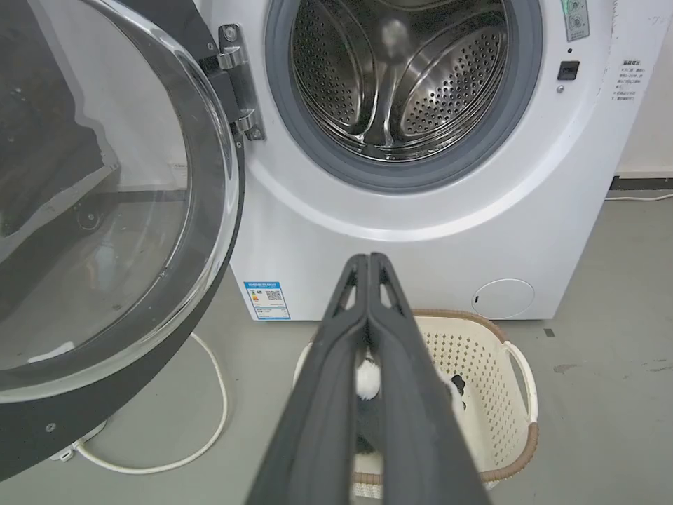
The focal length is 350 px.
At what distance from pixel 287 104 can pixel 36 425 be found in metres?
0.420

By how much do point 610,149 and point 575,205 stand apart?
9.0 cm

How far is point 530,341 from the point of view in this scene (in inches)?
24.98

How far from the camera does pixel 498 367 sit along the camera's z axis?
1.574 feet

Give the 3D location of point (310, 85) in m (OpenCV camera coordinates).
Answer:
(-0.037, -0.236, 0.481)

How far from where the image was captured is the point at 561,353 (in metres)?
0.604

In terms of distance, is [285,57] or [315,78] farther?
[315,78]

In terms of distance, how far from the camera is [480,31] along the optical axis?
1.317 ft

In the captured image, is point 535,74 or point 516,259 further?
point 516,259

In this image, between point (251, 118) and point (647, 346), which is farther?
point (647, 346)

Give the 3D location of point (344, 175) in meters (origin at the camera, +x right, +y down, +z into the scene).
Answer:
(0.012, -0.115, 0.514)

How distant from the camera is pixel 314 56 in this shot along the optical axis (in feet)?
1.551

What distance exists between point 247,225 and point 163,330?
0.283m

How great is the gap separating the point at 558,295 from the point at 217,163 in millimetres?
598

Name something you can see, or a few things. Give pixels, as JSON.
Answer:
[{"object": "glass bowl", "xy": [71, 210]}]

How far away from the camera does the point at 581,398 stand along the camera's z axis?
53.6 cm

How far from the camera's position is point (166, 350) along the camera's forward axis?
0.394m

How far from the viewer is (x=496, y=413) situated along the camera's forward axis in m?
0.476
